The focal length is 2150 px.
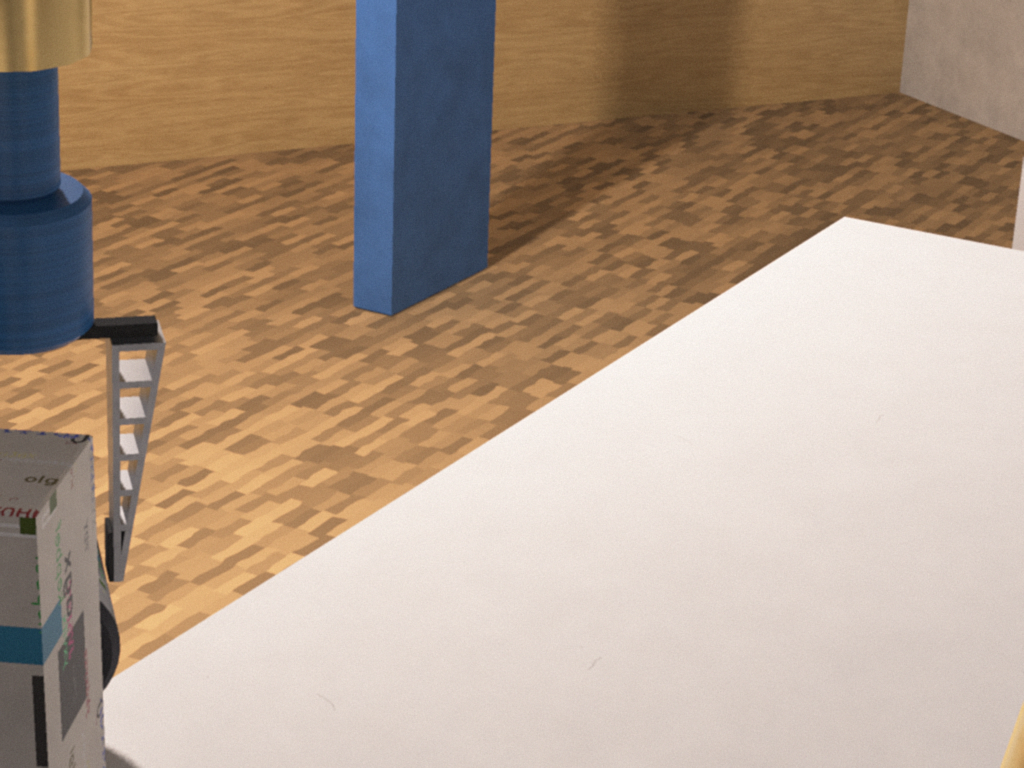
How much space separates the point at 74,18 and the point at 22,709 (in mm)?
363

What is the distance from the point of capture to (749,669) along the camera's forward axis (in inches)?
42.85

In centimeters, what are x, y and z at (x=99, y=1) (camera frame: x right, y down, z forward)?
(-76.8, -71.2, 401.1)

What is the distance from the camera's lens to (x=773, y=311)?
1594mm

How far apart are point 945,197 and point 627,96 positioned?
788 millimetres

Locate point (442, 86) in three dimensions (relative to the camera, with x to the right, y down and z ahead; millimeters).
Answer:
(-109, -467, 3383)

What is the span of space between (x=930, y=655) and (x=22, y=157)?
530mm

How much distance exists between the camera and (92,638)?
61.6 centimetres

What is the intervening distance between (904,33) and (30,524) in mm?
4508

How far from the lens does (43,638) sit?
566 millimetres

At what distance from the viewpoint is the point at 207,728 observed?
1.017 metres

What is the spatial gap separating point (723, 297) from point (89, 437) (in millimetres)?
1059

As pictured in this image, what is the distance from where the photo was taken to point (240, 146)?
4.239 meters

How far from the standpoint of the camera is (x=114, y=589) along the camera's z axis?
250.7 centimetres

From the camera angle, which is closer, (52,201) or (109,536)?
(52,201)

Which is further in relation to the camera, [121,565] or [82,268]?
[121,565]

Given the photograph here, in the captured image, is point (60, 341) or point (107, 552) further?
point (107, 552)

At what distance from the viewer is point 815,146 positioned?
14.604 feet

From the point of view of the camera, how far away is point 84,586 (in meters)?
0.604

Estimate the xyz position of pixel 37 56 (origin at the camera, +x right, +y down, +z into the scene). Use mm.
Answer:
(-185, -128, 842)

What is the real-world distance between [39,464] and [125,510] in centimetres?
39.7
